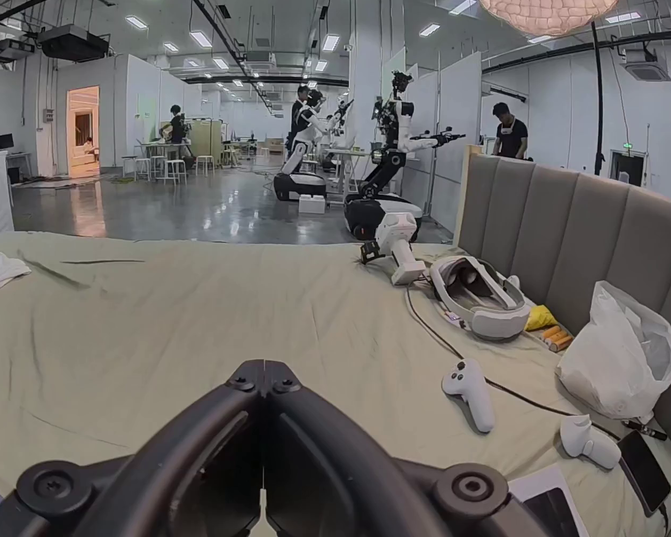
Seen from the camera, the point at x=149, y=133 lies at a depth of five hundred sixty-six centimetres.
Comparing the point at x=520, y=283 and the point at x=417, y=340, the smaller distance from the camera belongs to the point at x=417, y=340.
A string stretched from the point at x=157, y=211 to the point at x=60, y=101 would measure five hundred thirty-nine centimetres.
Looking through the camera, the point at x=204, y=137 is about five hundred seventy-five centimetres away.
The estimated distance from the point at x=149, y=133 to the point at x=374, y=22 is five hundred sixty-six centimetres.
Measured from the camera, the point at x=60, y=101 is four hundred twenty-one centimetres away.
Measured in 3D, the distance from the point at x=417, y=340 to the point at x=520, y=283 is forty-three centimetres.
